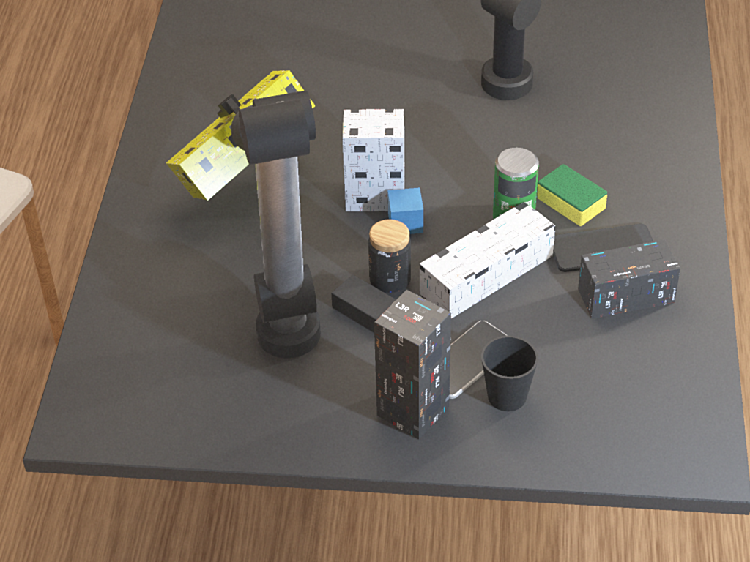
> Compute the depth of the spot at pixel x=391, y=416 in camera coordinates. Round it.
7 feet, roughly.
> dist the spot at pixel x=384, y=463 to the box located at x=360, y=301? Round it.
Around 1 foot, point to point.
> Depth of the box located at x=360, y=301 from the viewer? Round it.
8 feet.
